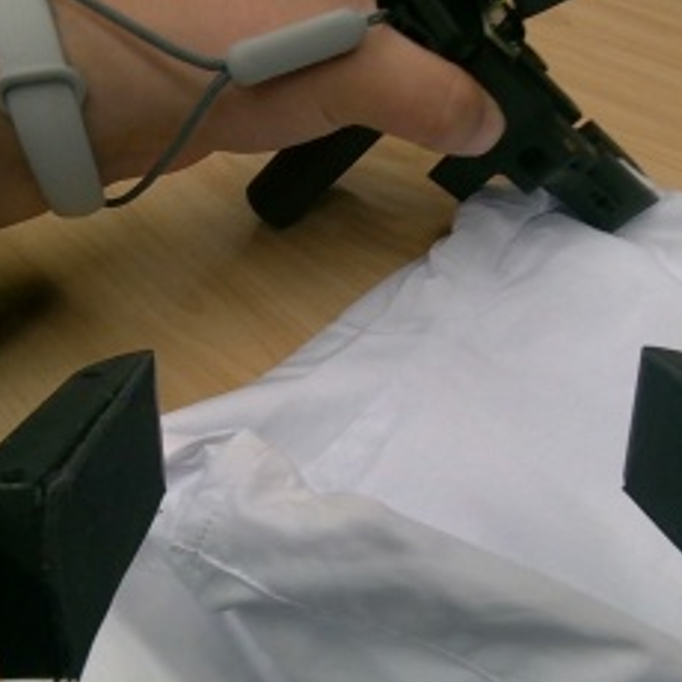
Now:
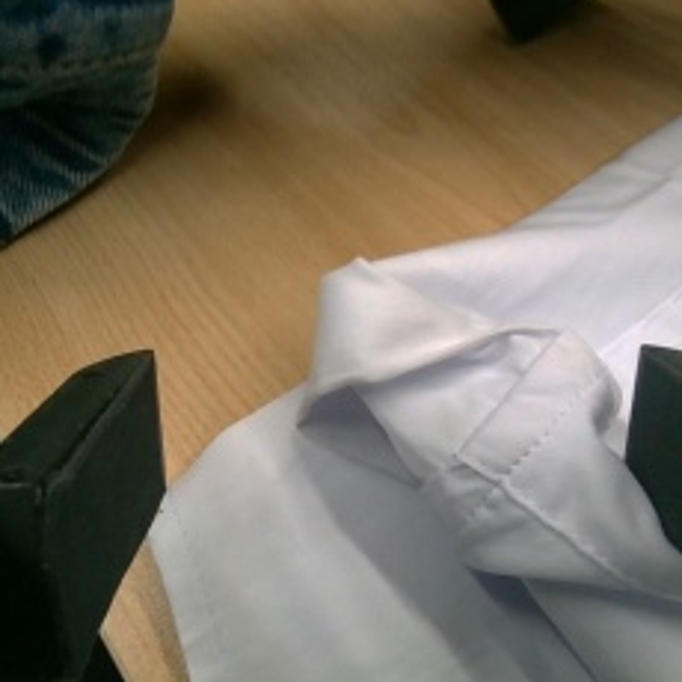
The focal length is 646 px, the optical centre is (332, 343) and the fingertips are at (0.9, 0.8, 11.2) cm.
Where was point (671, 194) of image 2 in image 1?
[361, 345]
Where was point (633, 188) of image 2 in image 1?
[338, 342]
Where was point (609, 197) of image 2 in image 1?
[320, 351]
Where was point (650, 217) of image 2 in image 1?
[342, 365]
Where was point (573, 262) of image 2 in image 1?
[283, 405]
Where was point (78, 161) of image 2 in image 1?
out of view
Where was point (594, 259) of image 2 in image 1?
[298, 402]
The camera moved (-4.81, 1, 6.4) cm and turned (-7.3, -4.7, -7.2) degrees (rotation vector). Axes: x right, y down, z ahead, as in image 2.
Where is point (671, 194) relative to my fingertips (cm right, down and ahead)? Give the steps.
Match in image 1: (361, 345)
Lens distortion: small
Without the rotation = (361, 345) rotated by (7.3, 4.7, 7.2) degrees = (419, 269)
Shift in x = 419 - 671 = -252 px
Pixels from centre = 419 - 332 = 87 px
Depth = (focal length * move right - pixels from centre * move ahead) / shift = (646 * (-4.81) - 87 * 6.4) / (-252) = (-3107.26 - 556.8) / (-252) = -3664.06 / (-252) = 14.5 cm
Right of the camera = (x - centre x) * depth / focal length = (671 - 332) * 14.5 / 646 = 7.6 cm
Down from the camera = (y - centre y) * depth / focal length = (194 - 343) * 14.5 / 646 = -3.3 cm
From the fingertips = (right, down, depth) - fingertips = (7.6, -3.3, 14.5) - (0.9, 0.8, 11.2) = (6.7, -4.1, 3.3) cm
Between the fingers? no
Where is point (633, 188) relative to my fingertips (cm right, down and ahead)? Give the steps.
Match in image 1: (338, 342)
Lens distortion: small
Without the rotation = (338, 342) rotated by (7.3, 4.7, 7.2) degrees = (397, 263)
Shift in x = 397 - 633 = -236 px
Pixels from centre = 397 - 332 = 65 px
Depth = (focal length * move right - pixels from centre * move ahead) / shift = (646 * (-4.81) - 65 * 6.4) / (-236) = (-3107.26 - 416) / (-236) = -3523.26 / (-236) = 14.9 cm
Right of the camera = (x - centre x) * depth / focal length = (633 - 332) * 14.9 / 646 = 6.9 cm
Down from the camera = (y - centre y) * depth / focal length = (188 - 343) * 14.9 / 646 = -3.6 cm
From the fingertips = (right, down, depth) - fingertips = (6.9, -3.6, 14.9) - (0.9, 0.8, 11.2) = (6.0, -4.4, 3.7) cm
Between the fingers? no
